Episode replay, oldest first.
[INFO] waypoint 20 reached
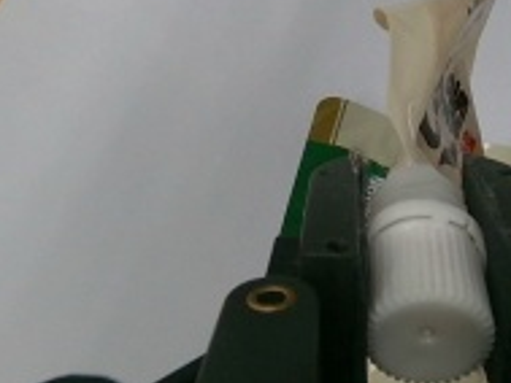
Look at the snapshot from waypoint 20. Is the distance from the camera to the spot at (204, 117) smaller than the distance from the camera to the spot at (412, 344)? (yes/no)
No

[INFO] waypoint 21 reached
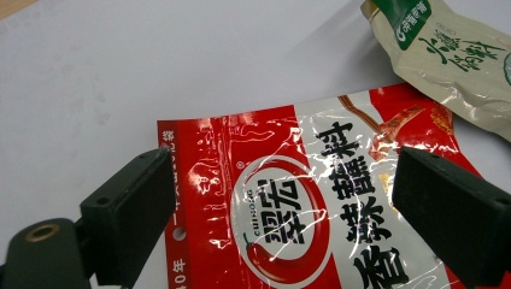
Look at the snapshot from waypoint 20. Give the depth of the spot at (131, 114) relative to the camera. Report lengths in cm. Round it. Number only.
35

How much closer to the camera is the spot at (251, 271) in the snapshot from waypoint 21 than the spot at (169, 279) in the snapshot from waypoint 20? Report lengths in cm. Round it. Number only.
15

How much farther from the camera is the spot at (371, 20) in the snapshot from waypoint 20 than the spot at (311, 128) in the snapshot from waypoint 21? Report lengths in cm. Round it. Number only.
13

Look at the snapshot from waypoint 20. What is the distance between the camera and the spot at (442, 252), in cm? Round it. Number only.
8

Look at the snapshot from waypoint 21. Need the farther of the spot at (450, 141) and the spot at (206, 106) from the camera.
spot at (206, 106)

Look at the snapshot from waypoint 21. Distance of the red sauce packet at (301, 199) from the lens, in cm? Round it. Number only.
17

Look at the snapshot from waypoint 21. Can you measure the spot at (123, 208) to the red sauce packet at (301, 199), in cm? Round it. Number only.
13

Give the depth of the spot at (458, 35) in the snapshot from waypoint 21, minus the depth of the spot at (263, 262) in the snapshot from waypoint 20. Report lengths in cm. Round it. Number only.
-8

